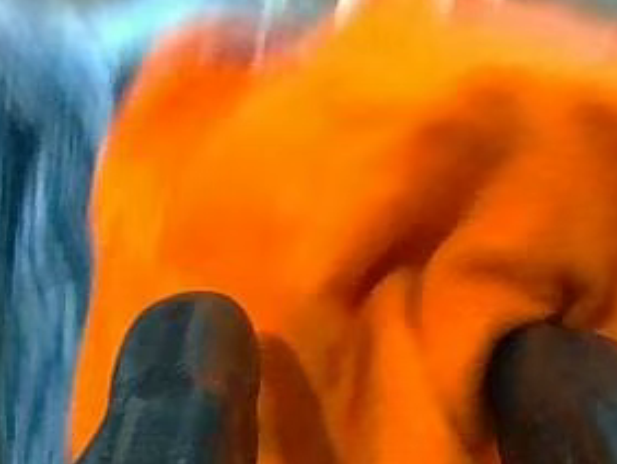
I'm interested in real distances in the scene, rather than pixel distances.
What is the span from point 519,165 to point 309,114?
0.027 metres

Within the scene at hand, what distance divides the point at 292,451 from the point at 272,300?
18 mm

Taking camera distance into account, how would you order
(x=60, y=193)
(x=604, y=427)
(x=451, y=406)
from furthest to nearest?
1. (x=60, y=193)
2. (x=451, y=406)
3. (x=604, y=427)

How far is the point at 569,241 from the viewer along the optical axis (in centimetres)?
9.7

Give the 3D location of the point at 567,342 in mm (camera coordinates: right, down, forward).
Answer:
(25, 11, 86)

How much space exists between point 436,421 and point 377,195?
2.6cm

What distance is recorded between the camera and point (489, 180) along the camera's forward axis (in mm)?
101

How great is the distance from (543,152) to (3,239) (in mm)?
202

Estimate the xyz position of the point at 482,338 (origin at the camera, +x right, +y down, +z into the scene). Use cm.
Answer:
(1.9, 1.2, 9.5)

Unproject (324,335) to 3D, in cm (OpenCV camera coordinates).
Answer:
(0.2, 1.2, 10.4)

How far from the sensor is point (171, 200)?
0.121m

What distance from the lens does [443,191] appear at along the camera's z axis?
10.1 cm

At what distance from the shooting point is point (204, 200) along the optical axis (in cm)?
11.5

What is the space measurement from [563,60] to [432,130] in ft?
0.055

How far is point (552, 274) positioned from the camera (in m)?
0.097

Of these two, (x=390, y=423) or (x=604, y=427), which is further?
(x=390, y=423)

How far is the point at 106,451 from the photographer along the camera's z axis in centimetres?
6.7

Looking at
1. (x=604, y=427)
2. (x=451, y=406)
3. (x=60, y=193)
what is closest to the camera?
(x=604, y=427)

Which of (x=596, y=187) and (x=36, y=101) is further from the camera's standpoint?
(x=36, y=101)

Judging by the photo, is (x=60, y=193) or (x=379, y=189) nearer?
(x=379, y=189)

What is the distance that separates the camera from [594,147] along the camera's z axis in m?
0.097

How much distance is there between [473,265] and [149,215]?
48mm

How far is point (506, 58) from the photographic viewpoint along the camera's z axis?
102mm
